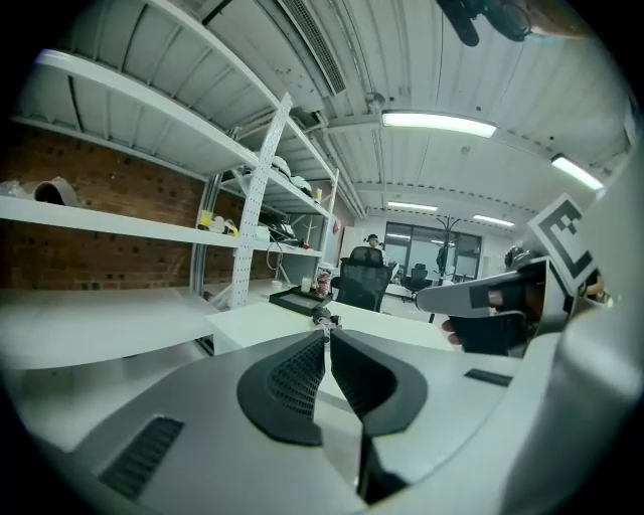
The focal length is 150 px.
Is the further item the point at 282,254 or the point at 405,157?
the point at 405,157

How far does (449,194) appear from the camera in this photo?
2.65 meters

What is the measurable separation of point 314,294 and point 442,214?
16.786ft

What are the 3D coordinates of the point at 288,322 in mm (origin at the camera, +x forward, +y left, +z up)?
(511, 127, -238)

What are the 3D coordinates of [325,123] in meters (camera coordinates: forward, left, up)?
(1.546, -0.019, 1.661)

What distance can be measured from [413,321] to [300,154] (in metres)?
1.50

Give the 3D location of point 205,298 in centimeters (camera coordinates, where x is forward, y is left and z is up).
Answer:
(99.2, 92.2, -33.2)

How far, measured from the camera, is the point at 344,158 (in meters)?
2.60

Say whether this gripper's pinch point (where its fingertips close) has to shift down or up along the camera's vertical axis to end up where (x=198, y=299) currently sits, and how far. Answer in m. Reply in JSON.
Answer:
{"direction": "down", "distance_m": 0.223}

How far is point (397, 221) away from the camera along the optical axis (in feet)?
15.51

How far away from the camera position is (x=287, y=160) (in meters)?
1.33

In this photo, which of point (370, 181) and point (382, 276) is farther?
point (370, 181)

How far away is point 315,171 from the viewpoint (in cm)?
147.9

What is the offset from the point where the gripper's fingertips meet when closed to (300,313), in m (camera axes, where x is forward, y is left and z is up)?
(0.497, 0.106, -0.187)

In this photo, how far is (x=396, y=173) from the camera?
2727 millimetres

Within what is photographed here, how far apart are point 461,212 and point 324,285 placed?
4934mm

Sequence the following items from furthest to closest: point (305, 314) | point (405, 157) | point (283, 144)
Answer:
point (405, 157), point (283, 144), point (305, 314)

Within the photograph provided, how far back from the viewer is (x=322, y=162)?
127.7cm

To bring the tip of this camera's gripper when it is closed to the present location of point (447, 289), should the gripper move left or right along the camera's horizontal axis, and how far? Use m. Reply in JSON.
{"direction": "right", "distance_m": 0.107}

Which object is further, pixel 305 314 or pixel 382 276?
pixel 382 276

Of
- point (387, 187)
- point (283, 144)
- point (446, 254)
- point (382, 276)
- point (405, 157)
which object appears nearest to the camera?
point (283, 144)

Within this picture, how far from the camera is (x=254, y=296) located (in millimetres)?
1075

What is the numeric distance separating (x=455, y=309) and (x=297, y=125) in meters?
2.34

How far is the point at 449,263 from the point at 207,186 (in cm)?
580.1

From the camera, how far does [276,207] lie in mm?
1636

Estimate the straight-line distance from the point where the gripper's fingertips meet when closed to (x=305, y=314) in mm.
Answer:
529

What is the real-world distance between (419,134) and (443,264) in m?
1.81
